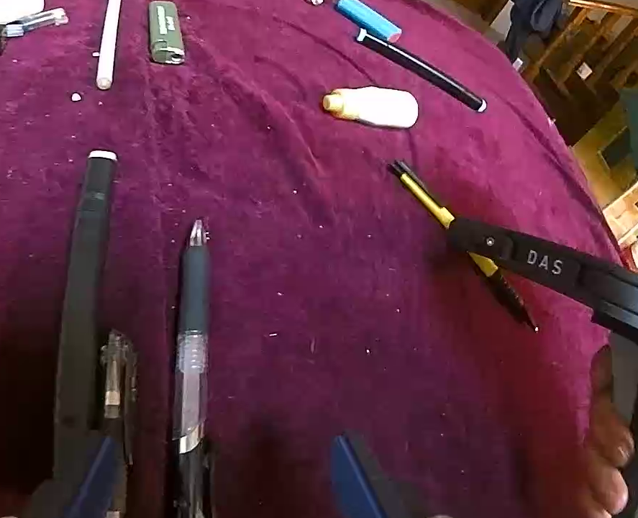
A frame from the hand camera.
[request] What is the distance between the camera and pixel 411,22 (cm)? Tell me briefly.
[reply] The z-distance from the camera to pixel 411,22 is 51.9 cm.
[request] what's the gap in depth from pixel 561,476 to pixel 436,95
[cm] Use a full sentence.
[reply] Compared with pixel 561,476, pixel 436,95 is farther from the lens by 18.1 cm.
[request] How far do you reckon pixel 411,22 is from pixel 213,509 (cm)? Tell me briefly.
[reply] Pixel 411,22 and pixel 213,509 are 58.0 cm apart.
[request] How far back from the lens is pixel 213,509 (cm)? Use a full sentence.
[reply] In this image, the depth of pixel 213,509 is roughly 12.9 cm.
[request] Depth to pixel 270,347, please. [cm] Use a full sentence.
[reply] The distance from the camera to pixel 270,347 comes out to 17.5 cm.
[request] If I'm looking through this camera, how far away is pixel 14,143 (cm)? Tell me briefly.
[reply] In camera coordinates, pixel 14,143 has a depth of 17.1 cm.
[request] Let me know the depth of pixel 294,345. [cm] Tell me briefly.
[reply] The scene depth at pixel 294,345 is 18.1 cm.
